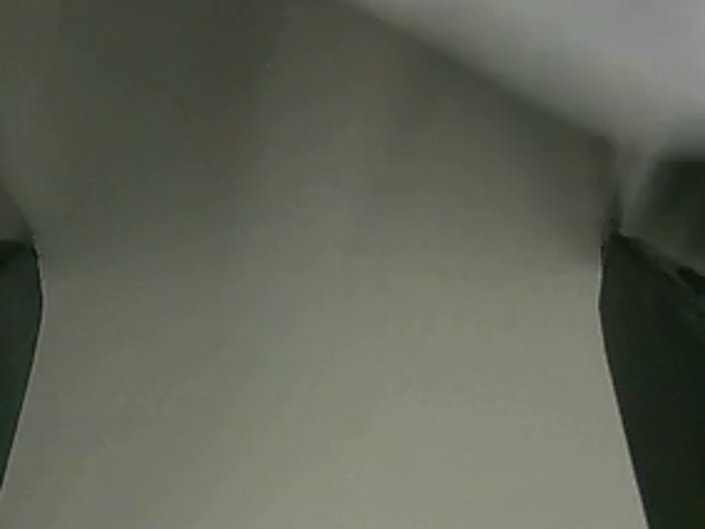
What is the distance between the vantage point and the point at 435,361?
0.169 metres

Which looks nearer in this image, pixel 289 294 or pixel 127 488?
pixel 289 294

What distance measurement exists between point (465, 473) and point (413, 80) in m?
0.088

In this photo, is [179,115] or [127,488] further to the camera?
[127,488]

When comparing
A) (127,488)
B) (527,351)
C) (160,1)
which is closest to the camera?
(160,1)

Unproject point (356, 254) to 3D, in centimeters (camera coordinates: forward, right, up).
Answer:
(15.2, 0.0, 0.2)

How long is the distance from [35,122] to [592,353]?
9.8 cm

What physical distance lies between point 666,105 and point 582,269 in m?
0.032

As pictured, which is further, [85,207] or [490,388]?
[490,388]

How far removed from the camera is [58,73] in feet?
0.419

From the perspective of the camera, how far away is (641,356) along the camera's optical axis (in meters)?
0.134

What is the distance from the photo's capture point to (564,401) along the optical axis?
17.7cm

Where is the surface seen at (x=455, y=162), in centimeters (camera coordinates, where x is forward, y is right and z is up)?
(14.0, 1.5, 1.5)

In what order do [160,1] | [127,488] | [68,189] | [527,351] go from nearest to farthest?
[160,1]
[68,189]
[527,351]
[127,488]

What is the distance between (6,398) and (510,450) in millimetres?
93

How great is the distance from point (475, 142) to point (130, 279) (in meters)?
0.059

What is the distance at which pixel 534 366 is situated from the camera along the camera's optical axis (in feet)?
0.559

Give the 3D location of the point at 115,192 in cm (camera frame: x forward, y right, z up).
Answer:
(14.2, -3.5, 1.1)

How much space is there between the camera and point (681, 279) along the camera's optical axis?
4.93 inches

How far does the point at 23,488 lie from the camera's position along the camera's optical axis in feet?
0.626

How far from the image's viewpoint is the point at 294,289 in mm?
156

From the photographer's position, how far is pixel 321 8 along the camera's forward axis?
12.2 cm

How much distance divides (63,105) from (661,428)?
90 mm
